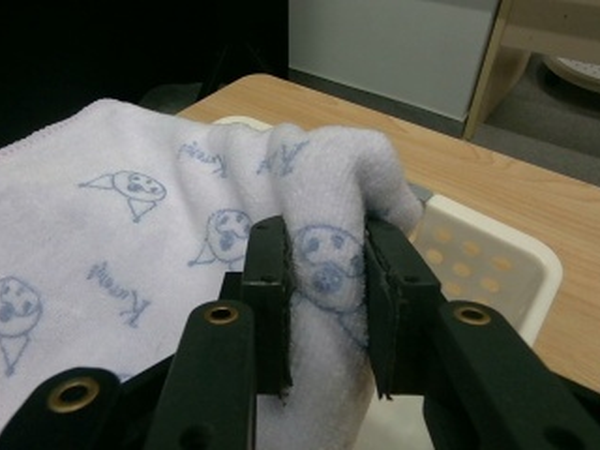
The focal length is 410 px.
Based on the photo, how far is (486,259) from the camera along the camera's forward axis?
19.9 centimetres

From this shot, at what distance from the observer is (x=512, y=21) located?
1.11 metres

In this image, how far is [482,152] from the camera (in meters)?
0.37

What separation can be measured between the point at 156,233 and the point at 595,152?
1543 millimetres

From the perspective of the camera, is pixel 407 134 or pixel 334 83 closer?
pixel 407 134

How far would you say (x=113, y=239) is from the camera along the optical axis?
0.392 ft

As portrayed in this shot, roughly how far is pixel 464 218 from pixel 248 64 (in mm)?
1295

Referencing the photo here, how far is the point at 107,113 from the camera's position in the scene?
0.17 metres

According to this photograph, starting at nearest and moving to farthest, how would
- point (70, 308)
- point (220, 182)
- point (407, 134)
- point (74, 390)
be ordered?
point (74, 390), point (70, 308), point (220, 182), point (407, 134)

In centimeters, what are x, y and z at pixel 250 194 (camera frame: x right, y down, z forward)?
(-1.5, -0.9, 12.3)

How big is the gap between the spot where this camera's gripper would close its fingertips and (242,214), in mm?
27

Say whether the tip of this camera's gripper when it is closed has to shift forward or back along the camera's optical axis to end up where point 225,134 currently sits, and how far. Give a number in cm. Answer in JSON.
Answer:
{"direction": "forward", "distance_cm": 3.8}

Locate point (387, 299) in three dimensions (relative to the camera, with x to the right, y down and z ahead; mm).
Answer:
(17, 14, 79)

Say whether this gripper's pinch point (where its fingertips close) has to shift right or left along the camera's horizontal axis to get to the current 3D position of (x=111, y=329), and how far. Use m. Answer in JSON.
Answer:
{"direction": "left", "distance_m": 0.053}

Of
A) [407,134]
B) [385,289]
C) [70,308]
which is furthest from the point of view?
[407,134]

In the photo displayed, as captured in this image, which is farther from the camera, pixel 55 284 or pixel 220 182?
pixel 220 182

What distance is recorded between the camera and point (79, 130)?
0.16 metres

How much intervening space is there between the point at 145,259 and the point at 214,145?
0.182 ft

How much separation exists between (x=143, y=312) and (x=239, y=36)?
4.315 ft

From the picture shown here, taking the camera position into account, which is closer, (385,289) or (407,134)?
(385,289)

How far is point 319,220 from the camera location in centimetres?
9.3

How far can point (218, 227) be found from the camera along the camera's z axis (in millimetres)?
120

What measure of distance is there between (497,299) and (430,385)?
5.82 inches

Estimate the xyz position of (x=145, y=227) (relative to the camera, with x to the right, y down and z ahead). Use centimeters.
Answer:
(-4.7, 0.1, 12.3)

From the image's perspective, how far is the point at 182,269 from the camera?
111 mm

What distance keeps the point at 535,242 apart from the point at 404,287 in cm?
14.1

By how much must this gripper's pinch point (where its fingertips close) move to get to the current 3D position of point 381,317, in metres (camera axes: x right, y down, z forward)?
(0.011, 0.012, -0.030)
